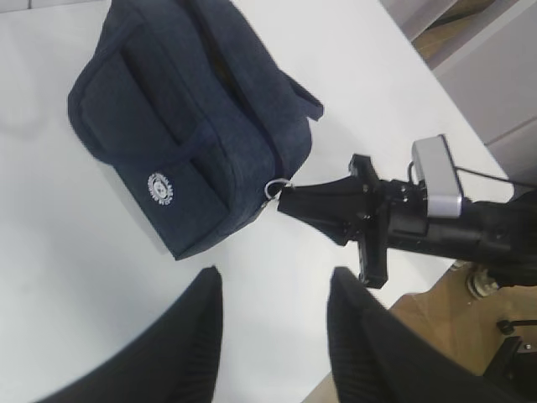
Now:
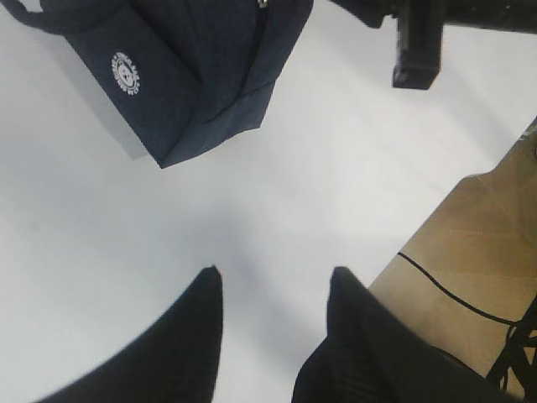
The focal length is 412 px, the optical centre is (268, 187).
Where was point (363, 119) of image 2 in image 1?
hidden
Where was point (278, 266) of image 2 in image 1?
[259, 335]
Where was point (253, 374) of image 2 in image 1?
out of view
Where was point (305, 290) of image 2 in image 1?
[280, 362]
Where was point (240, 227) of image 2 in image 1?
[230, 294]
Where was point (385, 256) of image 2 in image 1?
hidden
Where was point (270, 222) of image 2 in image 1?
[256, 293]
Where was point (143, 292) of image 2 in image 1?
hidden
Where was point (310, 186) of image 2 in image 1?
[292, 267]
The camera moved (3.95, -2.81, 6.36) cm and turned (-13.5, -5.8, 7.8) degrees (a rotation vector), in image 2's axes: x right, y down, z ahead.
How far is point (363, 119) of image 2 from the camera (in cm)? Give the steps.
Match in image 1: hidden, so can't triangulate
Depth by eye ≈ 47.0 cm
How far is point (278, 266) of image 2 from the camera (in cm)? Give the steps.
Match in image 1: (259, 335)
Lens distortion: small
With the camera's turn undone = (259, 335) rotated by (13.5, 5.8, -7.8) degrees = (313, 230)
Disparity in y = 230 - 266 = -36 px
Pixels from centre = 230 - 187 = 43 px
Depth = (focal length * move down - pixels from centre * move ahead) / disparity = (412 * (-2.81) - 43 * 6.36) / (-36) = (-1157.72 - 273.48) / (-36) = -1431.2 / (-36) = 39.8 cm
